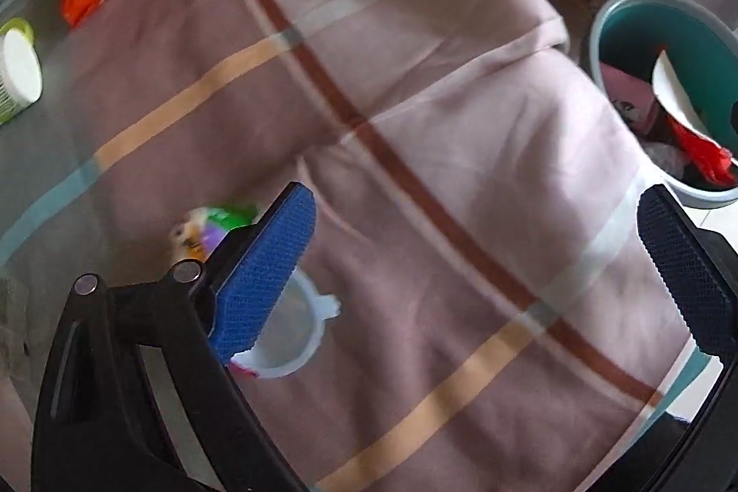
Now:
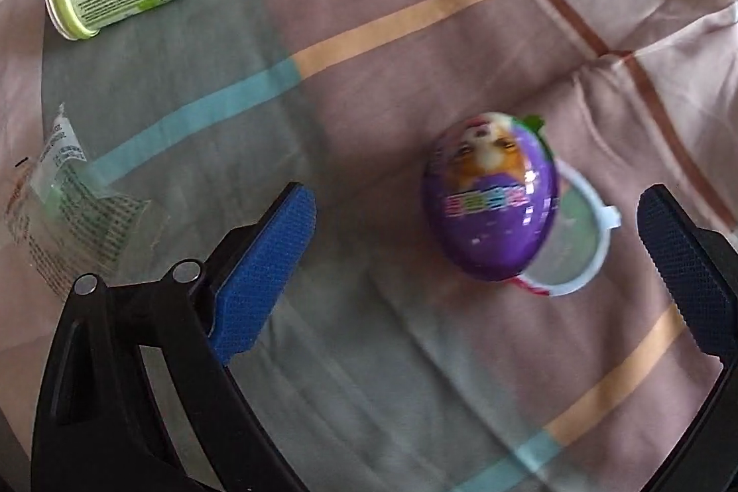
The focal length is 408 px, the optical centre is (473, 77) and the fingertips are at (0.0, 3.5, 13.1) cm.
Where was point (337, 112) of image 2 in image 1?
[124, 201]
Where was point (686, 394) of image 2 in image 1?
[468, 476]
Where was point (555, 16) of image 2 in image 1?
[305, 84]
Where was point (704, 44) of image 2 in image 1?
[477, 91]
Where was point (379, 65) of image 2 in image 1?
[150, 157]
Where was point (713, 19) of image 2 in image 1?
[498, 55]
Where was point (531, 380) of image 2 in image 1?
[290, 442]
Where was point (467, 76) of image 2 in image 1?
[215, 161]
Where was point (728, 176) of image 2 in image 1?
[518, 247]
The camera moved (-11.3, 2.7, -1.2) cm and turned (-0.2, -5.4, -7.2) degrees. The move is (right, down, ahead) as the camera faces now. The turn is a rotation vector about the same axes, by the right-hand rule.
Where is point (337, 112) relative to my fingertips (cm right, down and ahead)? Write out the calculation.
Same point in image 1: (124, 201)
Lens distortion: too large to triangulate
Depth ≈ 17.3 cm
Right of the camera ≈ -6.0 cm
Down from the camera ≈ 1.5 cm
Offset = (right, down, depth) − fingertips = (-6.0, 1.5, 17.3) − (0.0, 3.5, 13.1) = (-6.0, -2.0, 4.2) cm
Between the fingers? no
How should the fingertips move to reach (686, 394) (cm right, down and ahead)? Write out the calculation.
Same point in image 1: (468, 476)
Lens distortion: too large to triangulate
Depth ≈ 12.7 cm
Right of the camera ≈ 9.9 cm
Down from the camera ≈ 14.8 cm
Offset = (right, down, depth) − fingertips = (9.9, 14.8, 12.7) − (0.0, 3.5, 13.1) = (9.9, 11.3, -0.4) cm
Between the fingers? no
